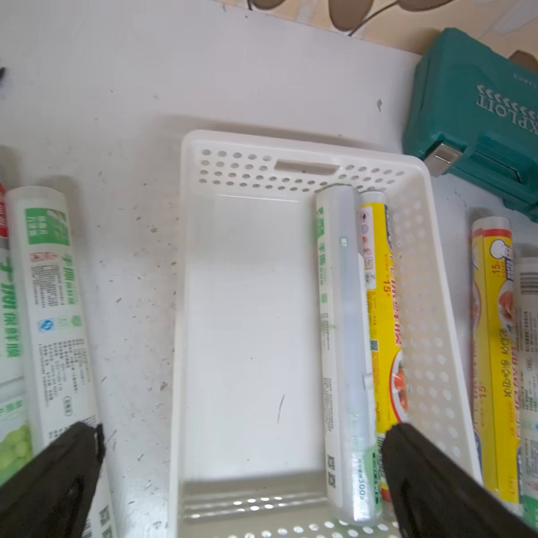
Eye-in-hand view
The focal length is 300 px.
Operator: Right or left: which way to slide the gripper toward the nine plastic wrap seen at (344, 325)? Reply in plain English.
Robot: That's right.
Operator: How much more must the gripper move forward for its fingers to be level with the nine plastic wrap seen at (344, 325)? A rough figure will do. Reply in plain English.
Robot: 7 inches in the pointing direction.
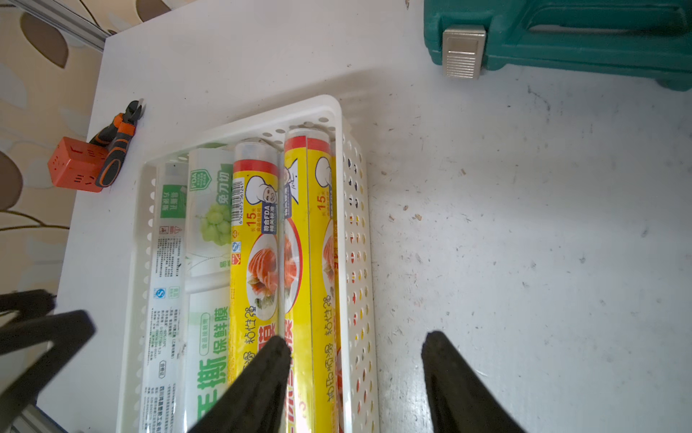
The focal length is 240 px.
Operator: Right or left: which way to slide the gripper toward the yellow rolls seen at (254, 243)? Reply in plain English.
Robot: That's left.
Operator: How much more must the gripper move forward for its fingers to be level with the yellow rolls seen at (254, 243)? A rough figure will do. Reply in plain English.
Robot: 5 inches in the pointing direction.
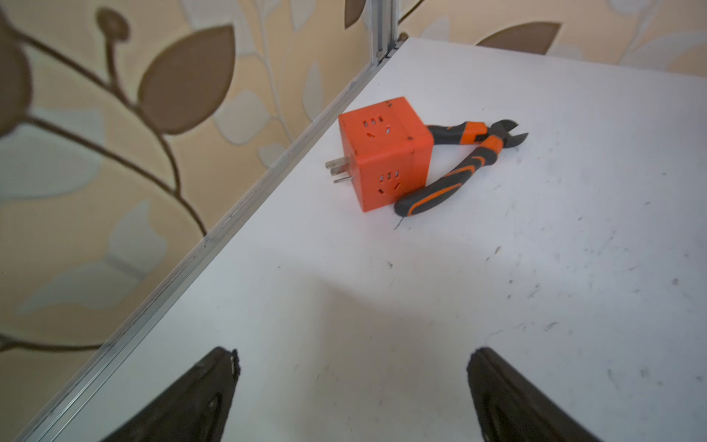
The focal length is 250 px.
Operator: Right or left: which way to slide the gripper toward the orange socket cube seen at (384, 153)? Reply in plain English.
Robot: That's right.
Operator: How much more must the gripper move forward for its fingers to be level with the orange socket cube seen at (384, 153)? A rough figure will do. Reply in plain English.
Robot: 5 inches in the pointing direction.
